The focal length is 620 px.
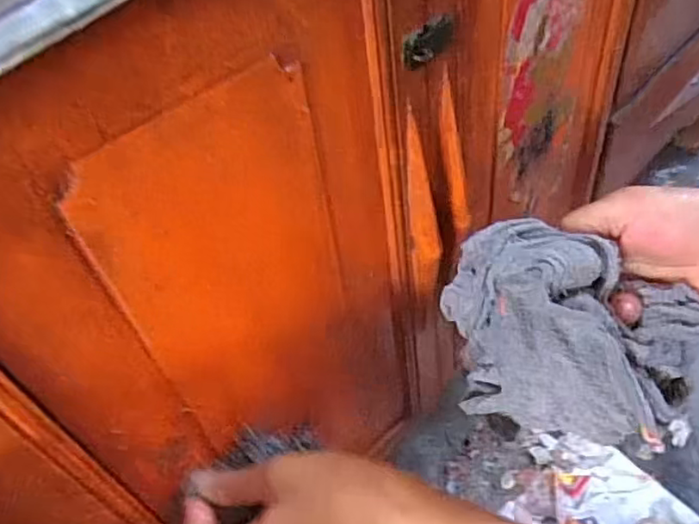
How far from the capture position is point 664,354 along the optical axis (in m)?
0.321

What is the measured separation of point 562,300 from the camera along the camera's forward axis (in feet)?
0.995

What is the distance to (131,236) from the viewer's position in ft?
0.901

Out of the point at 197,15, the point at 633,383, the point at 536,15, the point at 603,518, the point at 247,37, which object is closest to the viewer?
the point at 197,15

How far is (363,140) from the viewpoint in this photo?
1.131 feet

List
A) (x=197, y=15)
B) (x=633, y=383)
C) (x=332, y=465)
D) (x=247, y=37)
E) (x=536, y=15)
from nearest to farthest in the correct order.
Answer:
(x=197, y=15) → (x=247, y=37) → (x=633, y=383) → (x=332, y=465) → (x=536, y=15)

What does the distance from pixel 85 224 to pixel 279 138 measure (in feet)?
0.323

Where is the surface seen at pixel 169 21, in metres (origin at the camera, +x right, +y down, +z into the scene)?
(-0.065, -0.087, 0.229)

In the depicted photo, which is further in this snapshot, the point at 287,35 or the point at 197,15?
the point at 287,35

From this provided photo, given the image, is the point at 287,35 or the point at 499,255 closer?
the point at 287,35

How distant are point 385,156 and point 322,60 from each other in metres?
0.082

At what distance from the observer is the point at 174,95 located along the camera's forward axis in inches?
9.88

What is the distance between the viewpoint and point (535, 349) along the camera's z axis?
324mm

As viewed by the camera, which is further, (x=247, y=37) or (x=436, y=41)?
(x=436, y=41)

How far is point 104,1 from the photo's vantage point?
0.664 ft

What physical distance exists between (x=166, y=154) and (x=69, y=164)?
0.040 m

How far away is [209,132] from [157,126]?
0.085 feet

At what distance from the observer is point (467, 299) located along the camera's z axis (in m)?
0.380

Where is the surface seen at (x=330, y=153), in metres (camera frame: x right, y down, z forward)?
(-0.010, -0.059, 0.336)

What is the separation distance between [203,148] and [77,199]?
57 mm

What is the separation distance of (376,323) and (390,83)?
0.223m

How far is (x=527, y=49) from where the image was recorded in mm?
423

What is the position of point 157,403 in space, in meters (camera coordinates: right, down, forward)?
(-0.101, 0.075, 0.338)
